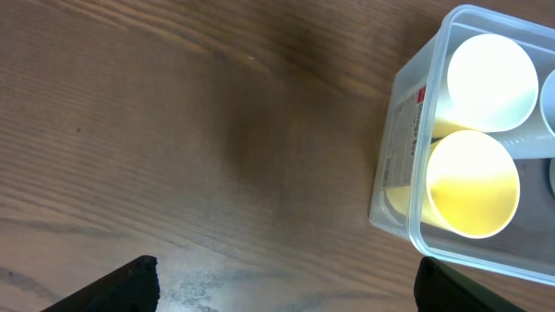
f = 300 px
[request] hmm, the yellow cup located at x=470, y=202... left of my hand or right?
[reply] Should be right.
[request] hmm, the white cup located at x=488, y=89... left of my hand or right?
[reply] Should be right.
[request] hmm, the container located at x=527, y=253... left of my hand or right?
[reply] Should be right.
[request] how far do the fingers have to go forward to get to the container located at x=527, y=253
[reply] Around 16.9 centimeters forward.
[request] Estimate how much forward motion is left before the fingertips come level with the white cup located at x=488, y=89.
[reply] Roughly 16.0 centimeters.
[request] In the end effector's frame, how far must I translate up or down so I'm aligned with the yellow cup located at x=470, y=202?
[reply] It's 6.1 centimeters down in the gripper's frame.
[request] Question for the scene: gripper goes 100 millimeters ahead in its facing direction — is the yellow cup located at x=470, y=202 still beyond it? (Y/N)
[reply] Y
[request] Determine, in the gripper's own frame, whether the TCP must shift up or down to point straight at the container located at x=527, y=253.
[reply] You'd move down.
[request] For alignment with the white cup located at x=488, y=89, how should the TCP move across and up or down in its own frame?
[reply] Move 15.8 centimeters right and 2.5 centimeters up.
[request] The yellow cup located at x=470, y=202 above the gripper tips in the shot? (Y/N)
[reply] Y.
